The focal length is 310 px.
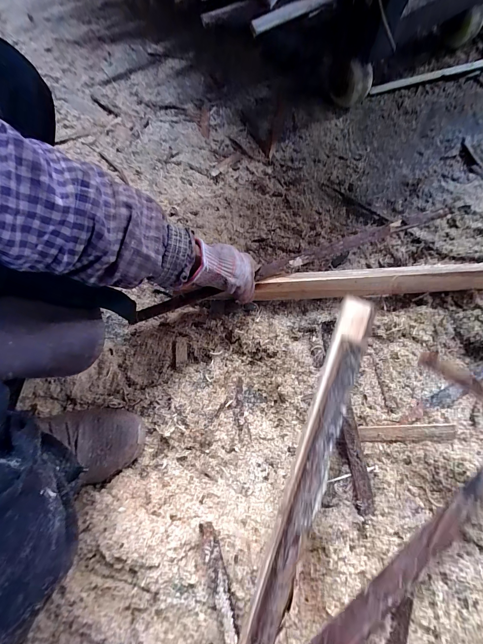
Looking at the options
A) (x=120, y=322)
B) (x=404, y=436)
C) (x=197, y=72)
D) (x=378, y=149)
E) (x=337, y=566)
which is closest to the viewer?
(x=337, y=566)

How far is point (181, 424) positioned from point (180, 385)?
53 millimetres

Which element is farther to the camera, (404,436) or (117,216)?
(404,436)

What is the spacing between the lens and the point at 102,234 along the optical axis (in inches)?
10.96

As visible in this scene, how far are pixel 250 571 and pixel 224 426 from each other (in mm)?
156

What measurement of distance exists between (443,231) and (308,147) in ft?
1.006

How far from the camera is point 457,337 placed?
0.461 m

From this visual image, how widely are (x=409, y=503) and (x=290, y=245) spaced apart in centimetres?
39.8

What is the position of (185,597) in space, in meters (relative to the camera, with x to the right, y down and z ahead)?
(-0.059, 0.292, 0.323)

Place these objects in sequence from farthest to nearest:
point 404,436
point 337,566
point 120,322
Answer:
point 120,322, point 404,436, point 337,566

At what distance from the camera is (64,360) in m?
0.254

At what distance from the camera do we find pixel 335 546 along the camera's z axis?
1.071 ft

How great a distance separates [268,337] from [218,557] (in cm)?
26.5

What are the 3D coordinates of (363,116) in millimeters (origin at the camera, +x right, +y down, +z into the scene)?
(269, -451, 671)

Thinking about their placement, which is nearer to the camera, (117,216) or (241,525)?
(117,216)

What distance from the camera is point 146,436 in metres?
0.407

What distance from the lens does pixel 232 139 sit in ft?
2.064

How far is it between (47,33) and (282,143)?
73.3 cm

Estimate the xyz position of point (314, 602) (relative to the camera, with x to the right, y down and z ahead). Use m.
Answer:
(0.078, 0.299, 0.325)

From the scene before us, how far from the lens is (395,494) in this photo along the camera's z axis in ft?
1.185

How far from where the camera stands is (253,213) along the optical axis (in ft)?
1.816

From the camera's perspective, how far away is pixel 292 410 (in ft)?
1.370

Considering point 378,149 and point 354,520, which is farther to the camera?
point 378,149
